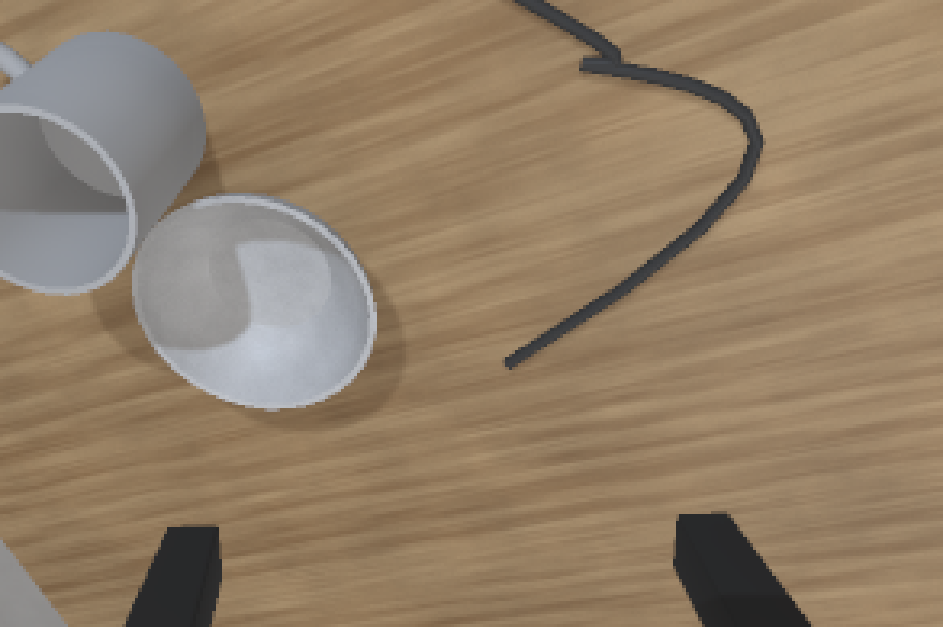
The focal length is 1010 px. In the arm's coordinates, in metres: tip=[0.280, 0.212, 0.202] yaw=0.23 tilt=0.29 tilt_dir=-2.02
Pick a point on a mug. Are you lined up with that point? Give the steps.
Mug: pixel (46, 175)
Where the gripper would land: (525, 18)
Error right in the picture ≈ -0.204 m
Error up in the picture ≈ -0.068 m
Picture right, in the arm's axes = (cos(yaw), sin(yaw)) = (cos(0.23), sin(0.23)) = (0.974, 0.228)
Picture up, in the arm's axes = (-sin(yaw), cos(yaw)) = (-0.228, 0.974)
Move = error right · picture right + error up · picture up = -0.204 · (0.974, 0.228) + (-0.068) · (-0.228, 0.974) = (-0.183, -0.113) m
New position = tip + move = (0.280, 0.212) + (-0.183, -0.113) = (0.097, 0.099) m
Length of the move = √((-0.183)² + (-0.113)²) = 0.215 m
Lined up (within 0.02 m)? 0.215 ≥ 0.02, so no
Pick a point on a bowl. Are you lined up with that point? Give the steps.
Bowl: pixel (255, 300)
Where the gripper would land: (525, 18)
Error right in the picture ≈ -0.119 m
Error up in the picture ≈ -0.135 m
Picture right, in the arm's axes = (cos(yaw), sin(yaw)) = (cos(0.23), sin(0.23)) = (0.974, 0.228)
Picture up, in the arm's axes = (-sin(yaw), cos(yaw)) = (-0.228, 0.974)
Move = error right · picture right + error up · picture up = -0.119 · (0.974, 0.228) + (-0.135) · (-0.228, 0.974) = (-0.085, -0.159) m
New position = tip + move = (0.280, 0.212) + (-0.085, -0.159) = (0.195, 0.053) m
Length of the move = √((-0.085)² + (-0.159)²) = 0.180 m
Lined up (within 0.02 m)? 0.180 ≥ 0.02, so no
